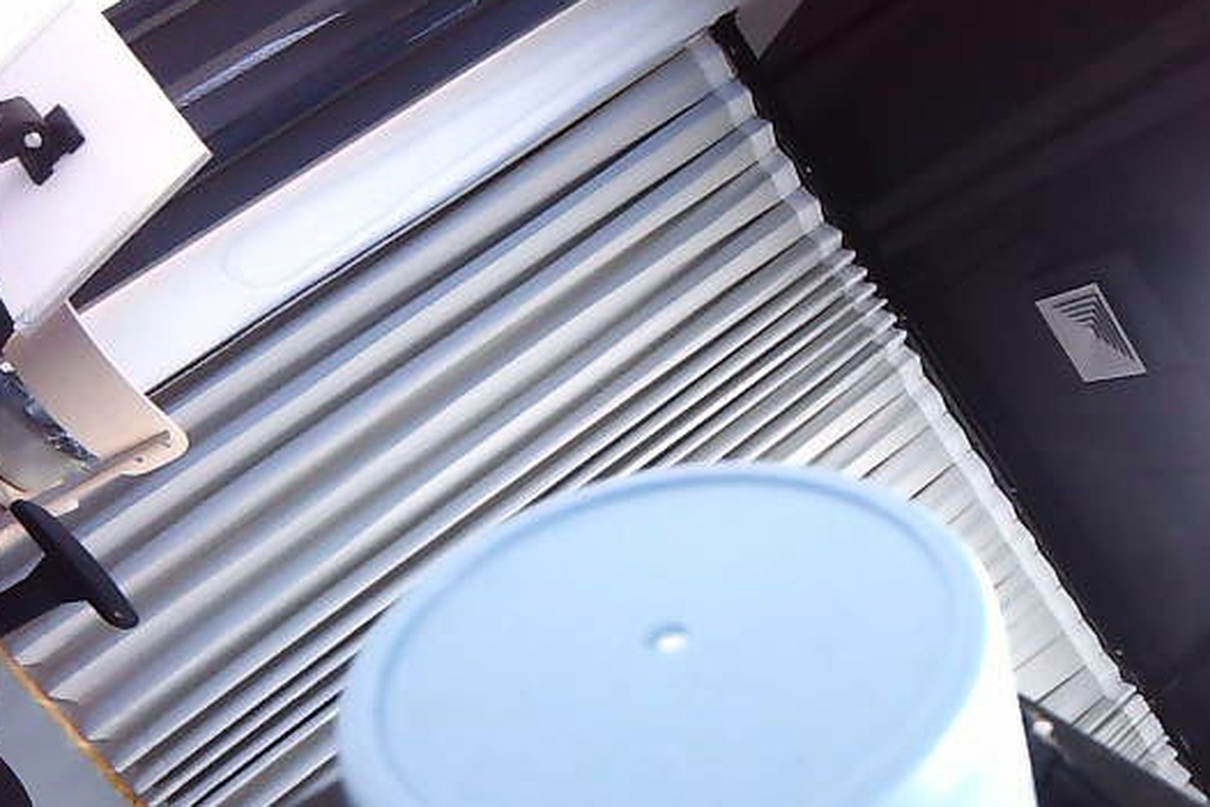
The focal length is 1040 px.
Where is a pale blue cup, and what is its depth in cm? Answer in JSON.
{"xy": [677, 711], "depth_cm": 8.9}
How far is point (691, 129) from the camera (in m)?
2.288
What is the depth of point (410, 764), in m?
0.088
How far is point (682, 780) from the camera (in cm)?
8.4
